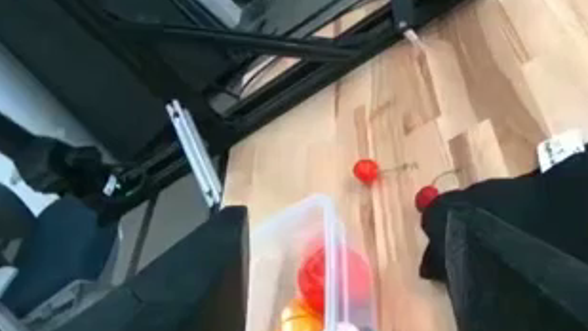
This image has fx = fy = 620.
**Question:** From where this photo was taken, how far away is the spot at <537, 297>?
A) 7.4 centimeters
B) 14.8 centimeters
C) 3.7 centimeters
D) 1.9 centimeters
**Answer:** A

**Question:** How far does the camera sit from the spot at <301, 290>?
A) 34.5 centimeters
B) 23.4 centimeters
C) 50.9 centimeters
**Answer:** C

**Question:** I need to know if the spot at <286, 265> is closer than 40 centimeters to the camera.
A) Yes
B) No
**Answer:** B

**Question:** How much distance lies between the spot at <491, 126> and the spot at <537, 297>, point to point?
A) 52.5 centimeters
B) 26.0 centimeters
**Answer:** A

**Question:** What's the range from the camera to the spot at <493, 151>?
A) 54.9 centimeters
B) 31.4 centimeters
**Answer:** A

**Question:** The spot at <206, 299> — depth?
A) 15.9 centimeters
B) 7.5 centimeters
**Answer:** B

